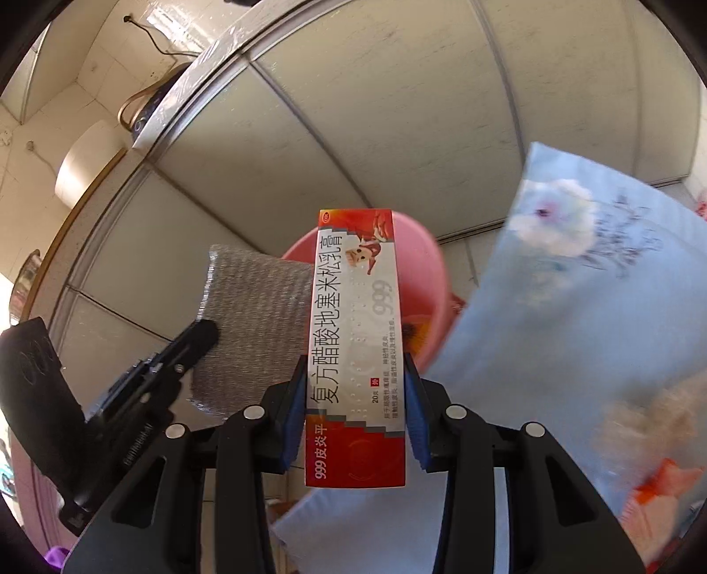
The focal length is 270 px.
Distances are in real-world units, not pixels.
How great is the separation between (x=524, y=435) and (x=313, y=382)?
8.2cm

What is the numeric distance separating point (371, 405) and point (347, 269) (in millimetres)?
63

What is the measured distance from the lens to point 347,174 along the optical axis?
1.888ft

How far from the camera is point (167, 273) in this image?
1.752ft

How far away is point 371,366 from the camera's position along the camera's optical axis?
10.9 cm

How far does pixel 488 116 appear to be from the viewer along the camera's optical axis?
0.418m

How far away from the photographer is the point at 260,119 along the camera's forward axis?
1.445ft

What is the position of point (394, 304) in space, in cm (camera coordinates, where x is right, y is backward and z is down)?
(1.7, -12.2, 0.6)

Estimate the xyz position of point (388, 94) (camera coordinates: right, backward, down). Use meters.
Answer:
(0.062, -0.414, -0.378)

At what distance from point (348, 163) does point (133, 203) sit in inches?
20.61

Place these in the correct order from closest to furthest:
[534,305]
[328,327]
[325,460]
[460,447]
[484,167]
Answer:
1. [460,447]
2. [325,460]
3. [328,327]
4. [534,305]
5. [484,167]

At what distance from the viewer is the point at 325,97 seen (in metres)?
0.414

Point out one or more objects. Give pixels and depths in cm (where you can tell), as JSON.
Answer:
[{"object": "blue floral cloth", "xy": [574, 300], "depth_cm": 14.3}, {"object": "pink bin", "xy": [420, 282]}, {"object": "orange wrapper", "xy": [663, 490]}]

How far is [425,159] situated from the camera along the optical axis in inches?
21.29

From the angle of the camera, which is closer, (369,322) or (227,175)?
(369,322)

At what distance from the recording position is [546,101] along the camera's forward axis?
13.16 inches

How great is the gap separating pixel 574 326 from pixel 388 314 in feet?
0.438

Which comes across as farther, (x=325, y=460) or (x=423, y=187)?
(x=423, y=187)
